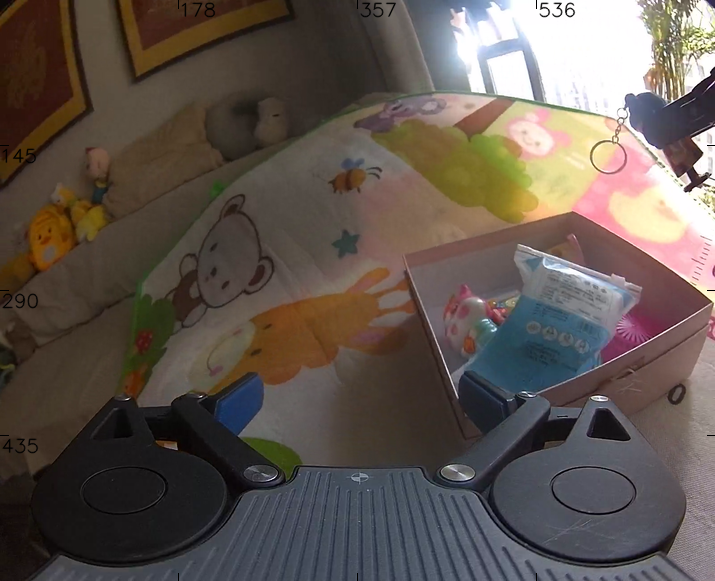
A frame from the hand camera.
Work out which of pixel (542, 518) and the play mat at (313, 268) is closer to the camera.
pixel (542, 518)
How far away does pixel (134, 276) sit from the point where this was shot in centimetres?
101.4
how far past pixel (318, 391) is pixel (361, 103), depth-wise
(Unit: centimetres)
47.2
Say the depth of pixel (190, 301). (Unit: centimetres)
60.0
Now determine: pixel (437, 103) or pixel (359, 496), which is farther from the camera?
pixel (437, 103)
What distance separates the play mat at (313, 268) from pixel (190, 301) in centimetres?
27.9
